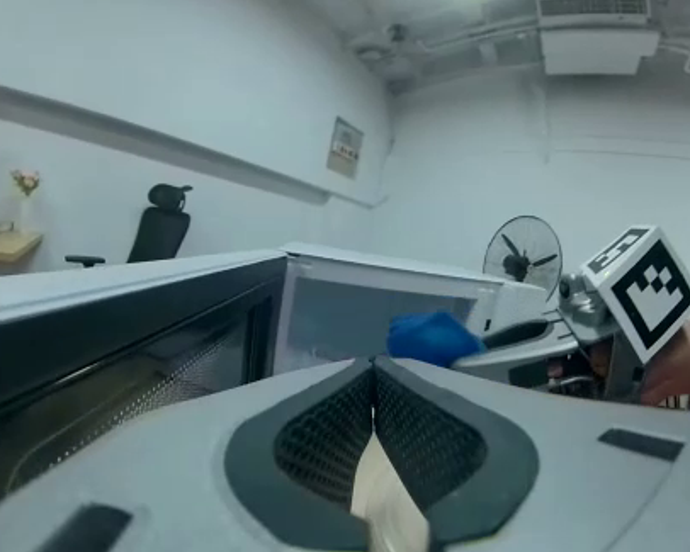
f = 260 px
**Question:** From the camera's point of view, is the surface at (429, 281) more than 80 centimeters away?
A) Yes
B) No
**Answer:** B

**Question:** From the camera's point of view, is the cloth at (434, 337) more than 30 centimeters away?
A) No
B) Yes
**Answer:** A

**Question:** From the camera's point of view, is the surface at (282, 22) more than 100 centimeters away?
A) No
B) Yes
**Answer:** B

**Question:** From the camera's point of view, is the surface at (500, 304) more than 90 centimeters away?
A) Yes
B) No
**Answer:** B

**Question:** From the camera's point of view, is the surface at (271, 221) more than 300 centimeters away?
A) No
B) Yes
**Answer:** A

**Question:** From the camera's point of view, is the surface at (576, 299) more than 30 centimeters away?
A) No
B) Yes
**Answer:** A

